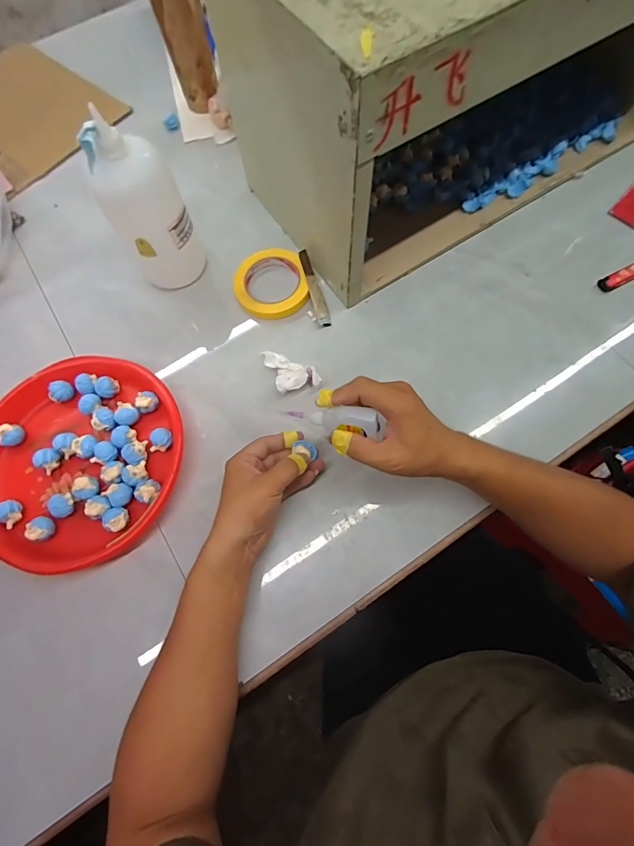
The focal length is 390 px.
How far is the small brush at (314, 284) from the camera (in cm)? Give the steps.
Edge pixels: (302, 249), (325, 327)
Physical span across the view ≈ 11.3 cm
Apparent span = sqrt((325 - 302)^2 + (327 - 249)^2) = 81 px
Distance from the camera = focal length * physical span / apparent span = 390 * 11.3 / 81 = 54.4 cm
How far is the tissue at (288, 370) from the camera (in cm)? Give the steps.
Edge pixels: (262, 358), (322, 381)
Physical span across the view ≈ 8.4 cm
Apparent span = sqrt((322 - 262)^2 + (381 - 358)^2) = 64 px
Distance from the camera = focal length * physical span / apparent span = 390 * 8.4 / 64 = 51.2 cm
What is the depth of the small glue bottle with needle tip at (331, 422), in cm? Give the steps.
Edge pixels: (283, 415), (382, 417)
Physical span across the view ≈ 9.6 cm
Apparent span = sqrt((382 - 283)^2 + (417 - 415)^2) = 99 px
Distance from the camera = focal length * physical span / apparent span = 390 * 9.6 / 99 = 37.8 cm
